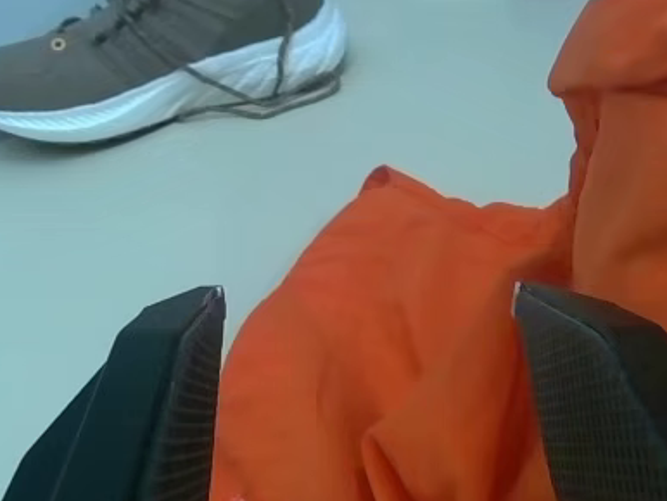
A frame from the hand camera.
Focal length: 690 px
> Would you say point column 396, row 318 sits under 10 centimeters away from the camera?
nope
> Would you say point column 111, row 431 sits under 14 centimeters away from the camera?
yep
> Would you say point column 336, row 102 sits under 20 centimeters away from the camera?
nope
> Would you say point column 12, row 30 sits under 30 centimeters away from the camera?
nope
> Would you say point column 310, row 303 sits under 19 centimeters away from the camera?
nope
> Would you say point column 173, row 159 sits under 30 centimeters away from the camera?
nope
